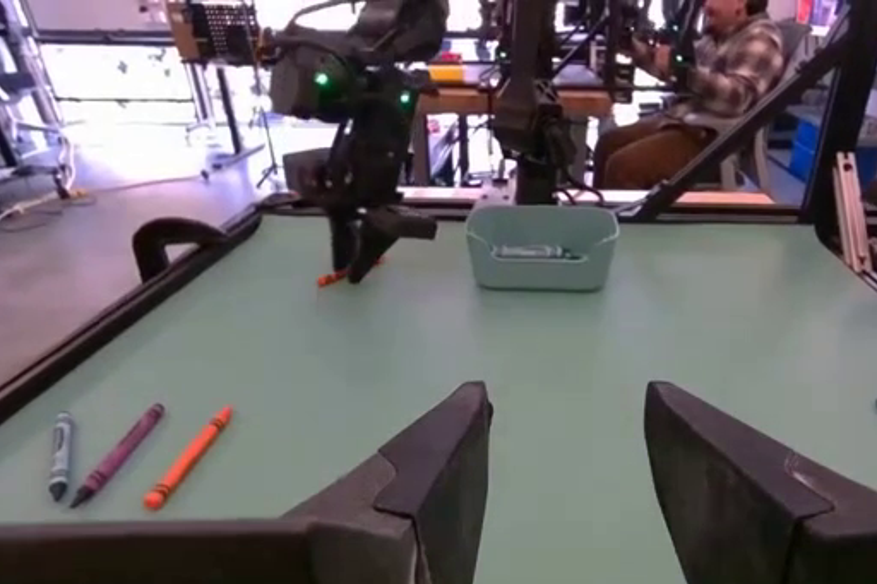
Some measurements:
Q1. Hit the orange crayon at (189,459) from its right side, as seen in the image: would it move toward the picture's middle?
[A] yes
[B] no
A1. B

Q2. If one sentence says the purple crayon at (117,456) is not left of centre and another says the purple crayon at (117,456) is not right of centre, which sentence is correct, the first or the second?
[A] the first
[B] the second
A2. B

